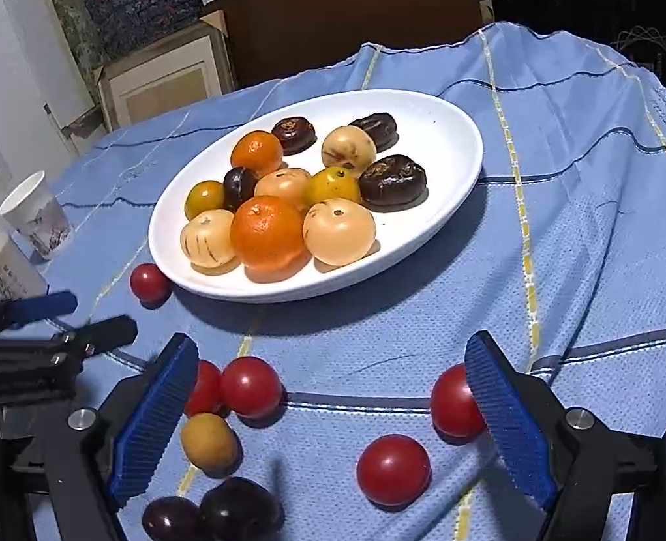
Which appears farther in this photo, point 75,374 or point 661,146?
point 661,146

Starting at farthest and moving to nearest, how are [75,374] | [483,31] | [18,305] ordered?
[483,31] > [18,305] > [75,374]

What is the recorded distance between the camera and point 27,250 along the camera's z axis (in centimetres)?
41.5

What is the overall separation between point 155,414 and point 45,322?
0.310 m

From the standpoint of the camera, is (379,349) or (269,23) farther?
(269,23)

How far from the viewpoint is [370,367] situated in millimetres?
197

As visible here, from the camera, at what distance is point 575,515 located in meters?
0.051

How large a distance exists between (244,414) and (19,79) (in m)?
1.598

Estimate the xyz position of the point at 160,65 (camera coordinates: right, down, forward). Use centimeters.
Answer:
(-63.6, -73.3, 122.8)

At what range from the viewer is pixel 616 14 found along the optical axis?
0.752m

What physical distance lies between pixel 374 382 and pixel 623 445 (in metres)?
0.133

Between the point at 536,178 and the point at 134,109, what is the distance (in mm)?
1530

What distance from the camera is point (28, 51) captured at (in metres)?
1.023

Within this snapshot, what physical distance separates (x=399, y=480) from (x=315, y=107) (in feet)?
1.117

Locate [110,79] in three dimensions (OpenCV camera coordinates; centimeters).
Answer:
(-90.3, -74.5, 130.3)

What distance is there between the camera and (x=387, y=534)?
0.123 metres

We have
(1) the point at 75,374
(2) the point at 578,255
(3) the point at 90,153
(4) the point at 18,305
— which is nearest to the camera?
(1) the point at 75,374

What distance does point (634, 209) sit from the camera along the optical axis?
0.200 m

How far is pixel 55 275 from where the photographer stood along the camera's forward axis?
35.1 cm

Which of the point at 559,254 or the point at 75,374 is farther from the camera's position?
the point at 559,254

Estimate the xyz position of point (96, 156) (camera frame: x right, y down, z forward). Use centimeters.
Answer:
(-41.8, -19.2, 59.7)

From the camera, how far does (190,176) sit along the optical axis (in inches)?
13.43

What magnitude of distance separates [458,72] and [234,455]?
0.425 meters
